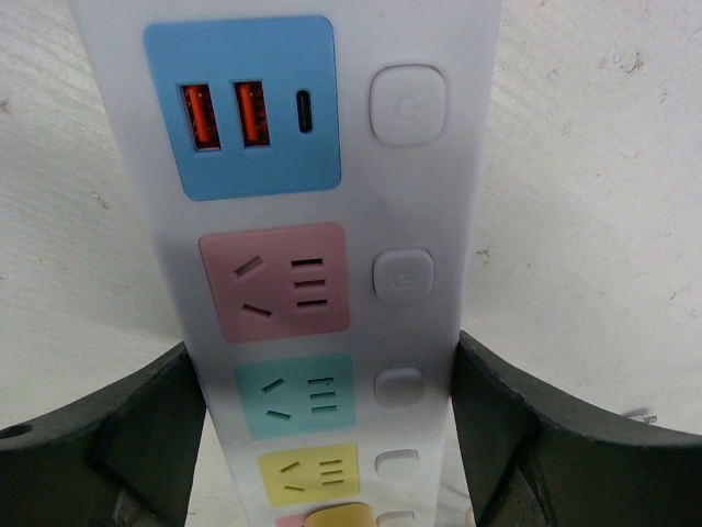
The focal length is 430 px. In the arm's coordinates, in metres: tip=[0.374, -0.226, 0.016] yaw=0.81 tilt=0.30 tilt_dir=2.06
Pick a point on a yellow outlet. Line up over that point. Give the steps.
Yellow outlet: at (323, 472)
Going straight down, the gripper lands at: (334, 337)
Error right in the image: about -0.006 m
Error up in the image: about -0.042 m
Image right, in the arm's axes = (cos(yaw), sin(yaw)) = (cos(0.81), sin(0.81)) = (0.689, 0.724)
Image up, in the arm's axes = (-sin(yaw), cos(yaw)) = (-0.724, 0.689)
Move = error right * image right + error up * image up = -0.006 * (0.689, 0.724) + (-0.042) * (-0.724, 0.689) = (0.026, -0.033) m
Goal = tip + move = (0.374, -0.226) + (0.026, -0.033) = (0.400, -0.259) m
Length of the move = sqrt(0.026^2 + (-0.033)^2) = 0.042 m
Lined up to begin with (within 0.02 m)? 0.042 >= 0.02, so no
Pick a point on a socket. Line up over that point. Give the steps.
Socket: at (276, 279)
Going straight down, the gripper lands at: (334, 337)
Error right in the image: about -0.015 m
Error up in the image: about 0.041 m
Image right, in the arm's axes = (cos(yaw), sin(yaw)) = (cos(0.81), sin(0.81)) = (0.689, 0.724)
Image up, in the arm's axes = (-sin(yaw), cos(yaw)) = (-0.724, 0.689)
Move = error right * image right + error up * image up = -0.015 * (0.689, 0.724) + 0.041 * (-0.724, 0.689) = (-0.040, 0.017) m
Goal = tip + move = (0.374, -0.226) + (-0.040, 0.017) = (0.334, -0.209) m
Length of the move = sqrt((-0.040)^2 + 0.017^2) = 0.043 m
Lined up to begin with (within 0.02 m)? 0.043 >= 0.02, so no
